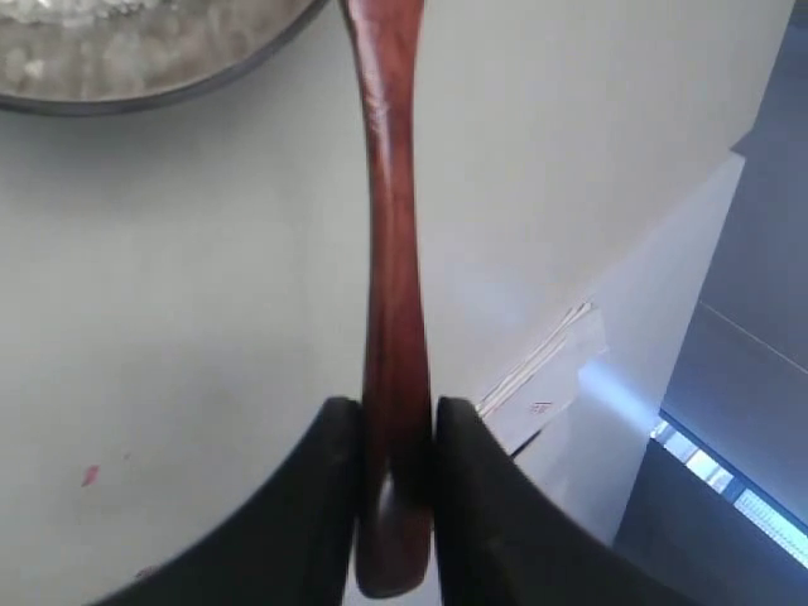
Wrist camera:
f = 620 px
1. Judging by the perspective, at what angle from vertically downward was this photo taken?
58 degrees.
